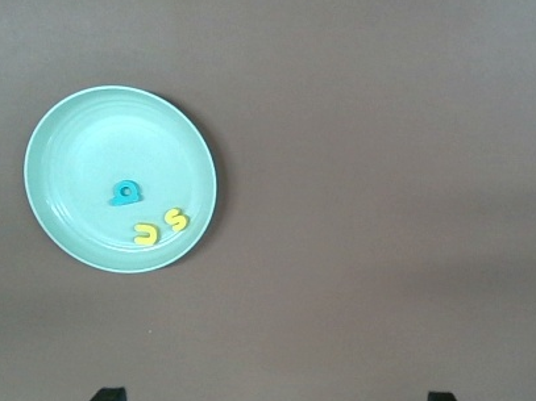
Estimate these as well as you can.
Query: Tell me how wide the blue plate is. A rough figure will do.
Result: Side to side, the width of the blue plate is about 0.20 m.
